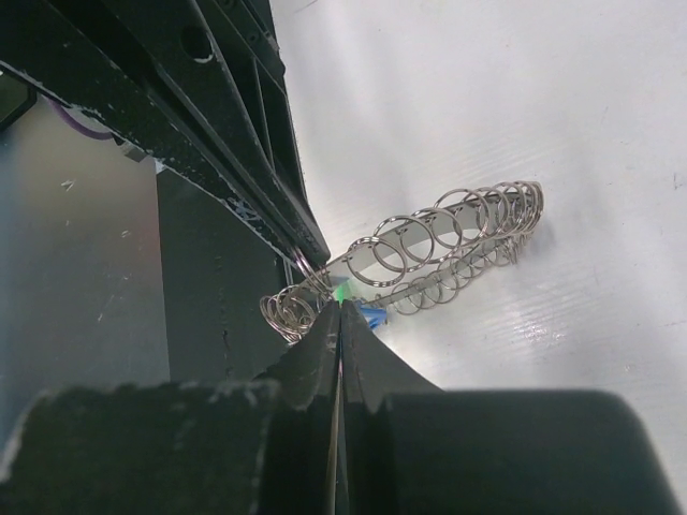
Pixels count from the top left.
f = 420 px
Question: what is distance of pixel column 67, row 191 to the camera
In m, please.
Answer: About 0.504 m from the camera.

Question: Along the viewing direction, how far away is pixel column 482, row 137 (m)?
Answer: 0.281 m from the camera.

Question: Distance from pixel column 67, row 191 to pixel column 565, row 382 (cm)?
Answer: It's about 55.7 cm.

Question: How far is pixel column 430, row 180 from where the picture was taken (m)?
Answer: Maybe 0.292 m.

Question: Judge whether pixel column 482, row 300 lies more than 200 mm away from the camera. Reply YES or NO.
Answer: YES

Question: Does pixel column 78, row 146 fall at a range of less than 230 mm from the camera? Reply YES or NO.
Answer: NO

